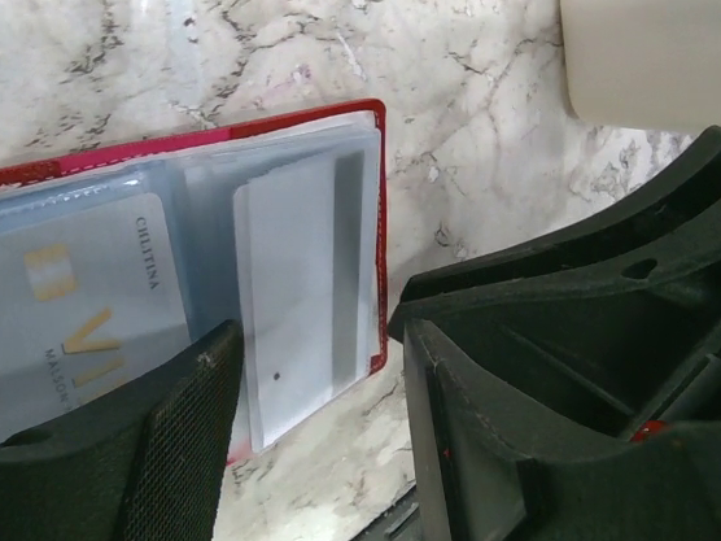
Give me the depth of the surface at 425,74.
A: 40.4 centimeters
B: 20.4 centimeters
C: 80.0 centimeters
D: 158.6 centimeters
B: 20.4 centimeters
Give me the depth of the surface at 42,375.
A: 12.0 centimeters
B: 5.8 centimeters
C: 24.8 centimeters
D: 2.8 centimeters
A: 12.0 centimeters
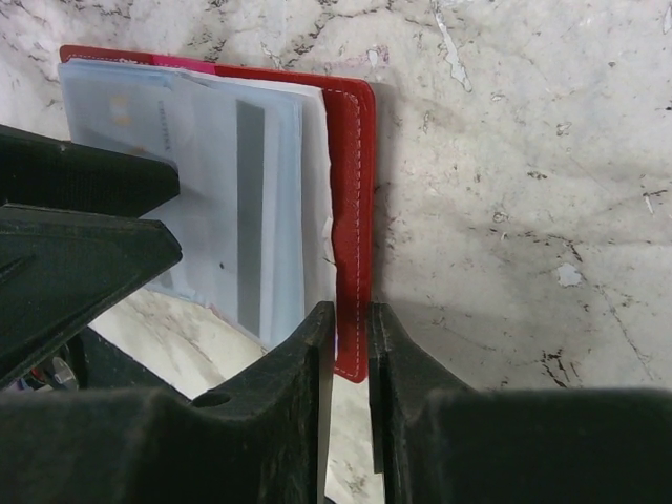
Give me the depth of the surface at 667,140.
A: 9.0 centimeters
B: 28.9 centimeters
C: 13.2 centimeters
D: 19.6 centimeters
A: 9.0 centimeters
Give me the depth of the surface at 331,148.
A: 13.5 centimeters
B: 6.1 centimeters
A: 13.5 centimeters
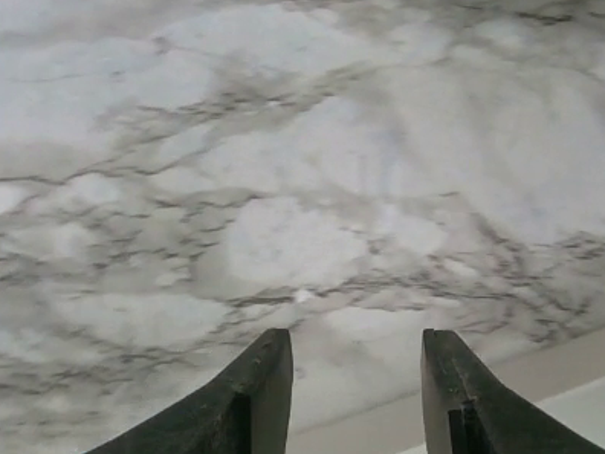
Give me the depth of the surface at 355,136.
A: 32.4 centimeters
B: 149.9 centimeters
C: 54.0 centimeters
D: 90.0 centimeters
A: 32.4 centimeters
Give me the depth of the surface at 257,8.
A: 32.4 centimeters
B: 14.8 centimeters
C: 6.7 centimeters
D: 3.1 centimeters
A: 32.4 centimeters
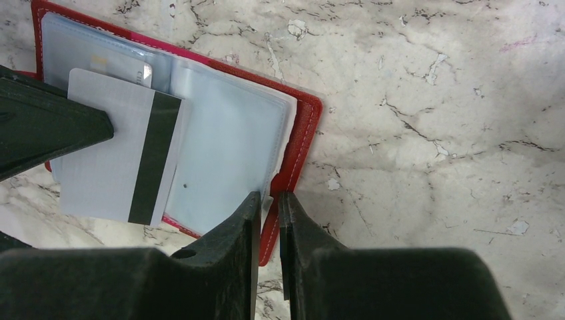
Give me the depth of the surface at 266,193.
A: 31.2 centimeters
B: 15.0 centimeters
C: 65.0 centimeters
B: 15.0 centimeters
Give me the depth of the surface at 148,196.
A: 29.8 centimeters
B: 16.6 centimeters
B: 16.6 centimeters
